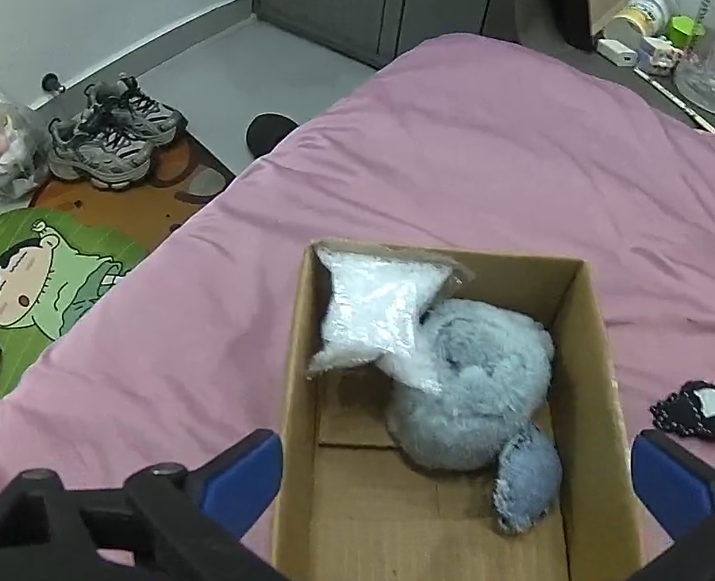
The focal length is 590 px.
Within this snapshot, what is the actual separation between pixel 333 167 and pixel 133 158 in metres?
0.760

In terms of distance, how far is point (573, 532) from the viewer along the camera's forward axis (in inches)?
11.33

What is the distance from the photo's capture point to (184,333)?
1.252 ft

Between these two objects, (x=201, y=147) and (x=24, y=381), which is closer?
(x=24, y=381)

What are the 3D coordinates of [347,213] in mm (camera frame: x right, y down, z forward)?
(-8, -59, 452)

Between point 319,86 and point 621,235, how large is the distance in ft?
3.543

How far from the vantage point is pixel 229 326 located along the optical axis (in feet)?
1.268

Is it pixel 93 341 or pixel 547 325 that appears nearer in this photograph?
pixel 547 325

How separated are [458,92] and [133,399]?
407 millimetres

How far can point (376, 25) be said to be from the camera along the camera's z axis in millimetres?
1372

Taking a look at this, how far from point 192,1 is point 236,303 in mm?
1312

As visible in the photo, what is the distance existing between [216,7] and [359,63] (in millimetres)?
442

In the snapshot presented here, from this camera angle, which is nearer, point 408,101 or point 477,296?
point 477,296

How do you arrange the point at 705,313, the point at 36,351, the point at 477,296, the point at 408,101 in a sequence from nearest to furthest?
the point at 477,296 < the point at 705,313 < the point at 408,101 < the point at 36,351

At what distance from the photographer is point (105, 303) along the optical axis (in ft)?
1.320

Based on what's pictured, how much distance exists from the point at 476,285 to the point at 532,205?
178 millimetres

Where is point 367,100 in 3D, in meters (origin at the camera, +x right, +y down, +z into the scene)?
(0.005, -0.179, 0.542)

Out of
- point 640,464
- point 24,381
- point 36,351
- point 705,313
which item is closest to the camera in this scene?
point 640,464

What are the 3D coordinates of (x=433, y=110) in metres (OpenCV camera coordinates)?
(0.068, -0.168, 0.531)

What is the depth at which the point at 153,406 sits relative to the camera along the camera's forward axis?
0.348 meters

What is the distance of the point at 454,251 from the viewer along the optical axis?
1.021ft

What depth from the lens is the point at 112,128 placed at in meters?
1.086

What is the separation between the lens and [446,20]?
1.242 metres
